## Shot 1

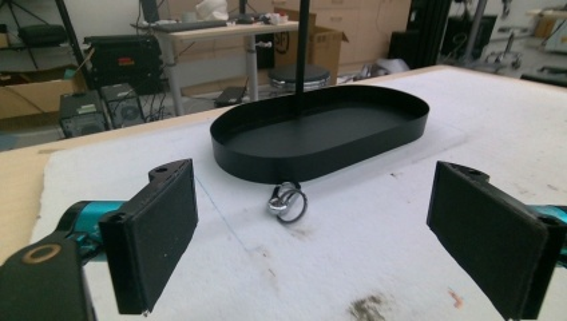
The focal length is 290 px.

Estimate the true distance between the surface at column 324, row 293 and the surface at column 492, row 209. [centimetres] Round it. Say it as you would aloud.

thirteen centimetres

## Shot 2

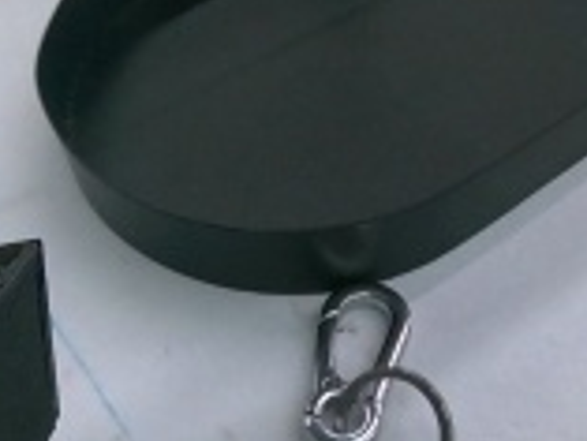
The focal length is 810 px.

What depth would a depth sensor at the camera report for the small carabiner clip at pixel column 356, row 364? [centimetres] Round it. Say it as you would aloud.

twenty-one centimetres

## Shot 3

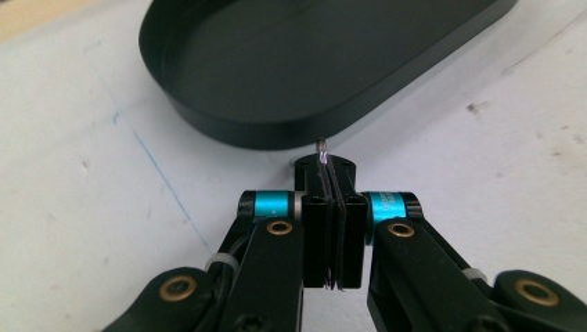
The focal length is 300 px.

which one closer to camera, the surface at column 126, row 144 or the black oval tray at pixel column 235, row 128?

the black oval tray at pixel column 235, row 128

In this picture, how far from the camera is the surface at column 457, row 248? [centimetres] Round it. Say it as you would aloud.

fifteen centimetres

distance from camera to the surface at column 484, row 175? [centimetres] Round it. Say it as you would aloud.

sixteen centimetres

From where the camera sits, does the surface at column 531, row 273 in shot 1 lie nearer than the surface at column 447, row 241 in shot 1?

yes

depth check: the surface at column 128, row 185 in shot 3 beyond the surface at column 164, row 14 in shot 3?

no

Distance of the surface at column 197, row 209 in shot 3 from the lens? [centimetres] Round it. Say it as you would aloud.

sixteen centimetres

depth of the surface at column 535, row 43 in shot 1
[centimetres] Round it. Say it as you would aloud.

three hundred fifty-three centimetres

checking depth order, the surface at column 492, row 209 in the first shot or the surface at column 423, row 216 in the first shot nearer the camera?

the surface at column 492, row 209 in the first shot

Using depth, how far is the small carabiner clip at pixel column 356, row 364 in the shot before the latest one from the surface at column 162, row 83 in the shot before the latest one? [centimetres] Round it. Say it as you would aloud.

twelve centimetres

